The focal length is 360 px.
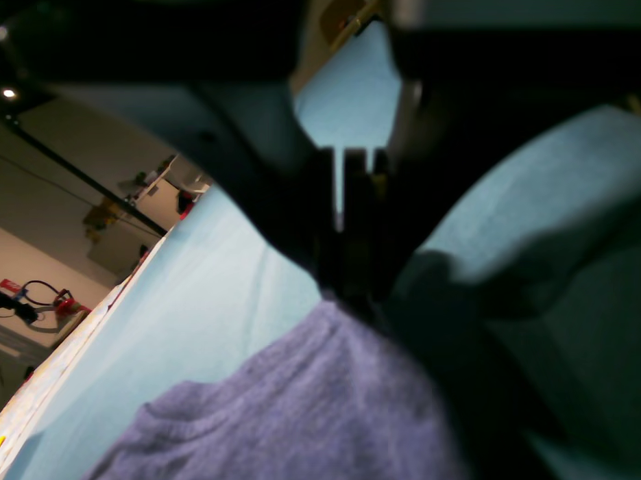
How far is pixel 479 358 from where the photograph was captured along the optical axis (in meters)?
0.095

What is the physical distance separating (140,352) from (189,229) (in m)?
0.341

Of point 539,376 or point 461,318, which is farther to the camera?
point 461,318

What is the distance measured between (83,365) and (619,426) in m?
0.623

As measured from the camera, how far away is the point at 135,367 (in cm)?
31.9

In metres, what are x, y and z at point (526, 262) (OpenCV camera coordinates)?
(0.061, 0.007, 0.104)

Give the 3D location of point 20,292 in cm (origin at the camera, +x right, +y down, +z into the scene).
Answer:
(-223.7, 39.2, 288.8)

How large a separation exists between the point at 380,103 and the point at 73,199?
4.098m

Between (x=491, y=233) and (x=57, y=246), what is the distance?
3.971m

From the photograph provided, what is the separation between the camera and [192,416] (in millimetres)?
169

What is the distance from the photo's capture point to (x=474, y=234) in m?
0.127

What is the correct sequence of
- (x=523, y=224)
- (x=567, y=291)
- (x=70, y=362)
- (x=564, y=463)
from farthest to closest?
(x=70, y=362)
(x=523, y=224)
(x=567, y=291)
(x=564, y=463)

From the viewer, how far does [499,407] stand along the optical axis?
0.084 meters

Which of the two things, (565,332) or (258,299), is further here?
(258,299)

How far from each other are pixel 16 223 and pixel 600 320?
4058 millimetres

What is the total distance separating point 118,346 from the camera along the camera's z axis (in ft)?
1.425

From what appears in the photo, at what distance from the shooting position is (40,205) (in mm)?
3414

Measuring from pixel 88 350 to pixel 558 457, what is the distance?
0.670 meters

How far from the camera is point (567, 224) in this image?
102 mm

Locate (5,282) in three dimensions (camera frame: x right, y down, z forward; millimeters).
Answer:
(-2331, 317, 2865)

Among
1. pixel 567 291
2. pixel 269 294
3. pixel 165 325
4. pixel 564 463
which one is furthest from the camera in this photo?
pixel 165 325

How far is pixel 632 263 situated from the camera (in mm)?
83

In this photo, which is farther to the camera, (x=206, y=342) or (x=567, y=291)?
(x=206, y=342)
